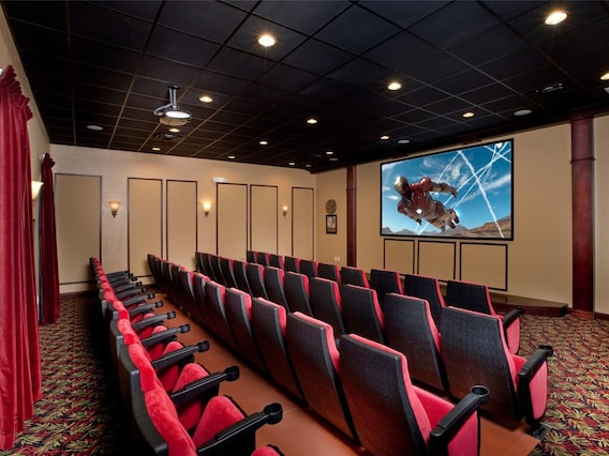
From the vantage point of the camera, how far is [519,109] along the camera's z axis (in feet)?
18.3

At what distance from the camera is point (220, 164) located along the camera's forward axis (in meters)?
9.74

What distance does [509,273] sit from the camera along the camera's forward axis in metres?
6.55

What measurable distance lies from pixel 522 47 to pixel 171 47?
3.59 m

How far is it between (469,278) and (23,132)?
287 inches

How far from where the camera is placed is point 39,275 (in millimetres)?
5392

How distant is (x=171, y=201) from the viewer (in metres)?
9.02

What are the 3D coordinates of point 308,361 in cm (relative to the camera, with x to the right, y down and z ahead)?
(3, 86, 226)

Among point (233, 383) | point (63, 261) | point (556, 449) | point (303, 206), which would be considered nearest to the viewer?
point (556, 449)

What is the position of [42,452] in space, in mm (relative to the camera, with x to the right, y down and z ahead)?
(-1703, 1460, 2327)

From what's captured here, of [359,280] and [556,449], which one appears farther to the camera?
[359,280]

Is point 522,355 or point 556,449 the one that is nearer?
point 556,449

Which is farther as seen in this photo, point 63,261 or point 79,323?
point 63,261

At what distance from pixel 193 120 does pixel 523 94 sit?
5112 millimetres

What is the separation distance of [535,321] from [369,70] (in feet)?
14.5

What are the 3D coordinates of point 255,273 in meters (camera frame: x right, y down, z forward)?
(-0.72, 0.67, 5.23)

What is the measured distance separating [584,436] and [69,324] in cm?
622

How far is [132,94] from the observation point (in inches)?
191

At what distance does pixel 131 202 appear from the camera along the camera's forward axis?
8.51 m

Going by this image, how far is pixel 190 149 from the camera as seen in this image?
8.32 m

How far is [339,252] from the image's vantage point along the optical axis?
1038 cm

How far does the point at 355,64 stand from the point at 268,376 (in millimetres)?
3453

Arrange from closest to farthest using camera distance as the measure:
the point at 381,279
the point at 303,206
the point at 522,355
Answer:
the point at 522,355
the point at 381,279
the point at 303,206
